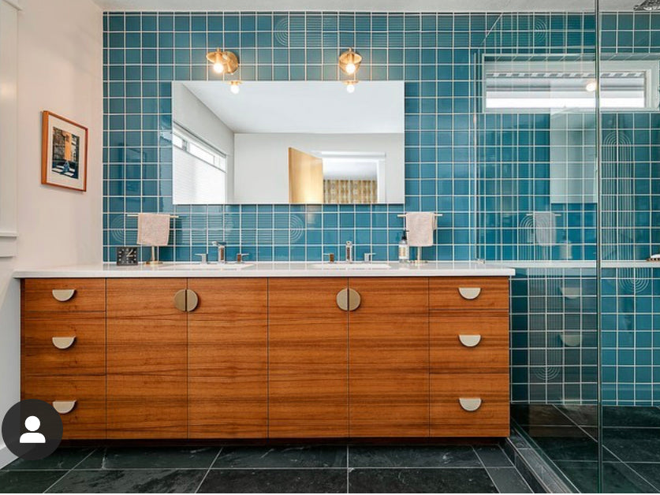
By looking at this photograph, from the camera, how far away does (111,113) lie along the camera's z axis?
2.69 m

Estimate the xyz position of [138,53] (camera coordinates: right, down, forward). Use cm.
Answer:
(-111, -112, 268)

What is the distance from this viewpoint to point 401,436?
2032mm

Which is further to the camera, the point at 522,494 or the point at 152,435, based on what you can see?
the point at 152,435

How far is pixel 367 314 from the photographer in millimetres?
2026

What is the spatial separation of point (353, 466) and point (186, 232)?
1.58 m

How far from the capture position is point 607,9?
1484 millimetres

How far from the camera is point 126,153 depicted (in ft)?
8.82

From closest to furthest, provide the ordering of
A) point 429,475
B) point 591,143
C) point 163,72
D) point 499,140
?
1. point 591,143
2. point 429,475
3. point 499,140
4. point 163,72

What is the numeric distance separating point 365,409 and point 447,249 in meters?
1.07

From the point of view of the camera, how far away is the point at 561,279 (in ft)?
5.61

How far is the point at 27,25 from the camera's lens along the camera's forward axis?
84.3 inches

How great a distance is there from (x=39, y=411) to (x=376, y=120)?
221 centimetres

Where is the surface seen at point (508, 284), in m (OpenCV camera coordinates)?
(0.80, 0.17, 2.00)

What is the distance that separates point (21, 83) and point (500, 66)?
2277 millimetres

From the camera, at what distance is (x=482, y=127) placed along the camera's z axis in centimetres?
250

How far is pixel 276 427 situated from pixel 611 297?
1.46m

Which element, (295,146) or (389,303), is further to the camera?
(295,146)

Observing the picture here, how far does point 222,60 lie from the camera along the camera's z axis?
2.61m

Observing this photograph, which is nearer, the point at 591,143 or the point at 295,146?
the point at 591,143

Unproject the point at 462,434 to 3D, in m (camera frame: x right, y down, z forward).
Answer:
(0.59, 0.84, 2.02)

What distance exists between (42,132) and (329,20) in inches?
64.2

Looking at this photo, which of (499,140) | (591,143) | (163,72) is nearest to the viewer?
(591,143)
